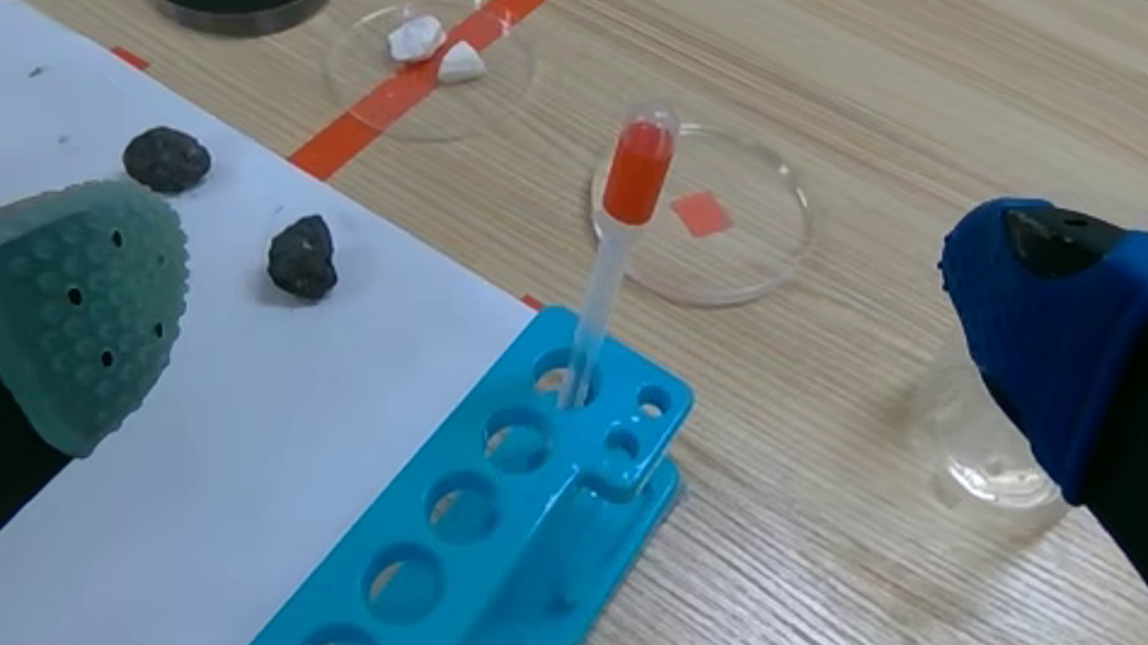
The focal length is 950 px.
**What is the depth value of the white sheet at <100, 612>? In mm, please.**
262 mm

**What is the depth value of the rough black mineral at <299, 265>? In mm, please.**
327 mm

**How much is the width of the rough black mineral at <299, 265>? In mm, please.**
23 mm

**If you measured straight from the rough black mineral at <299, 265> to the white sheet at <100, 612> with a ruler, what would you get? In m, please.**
0.118 m

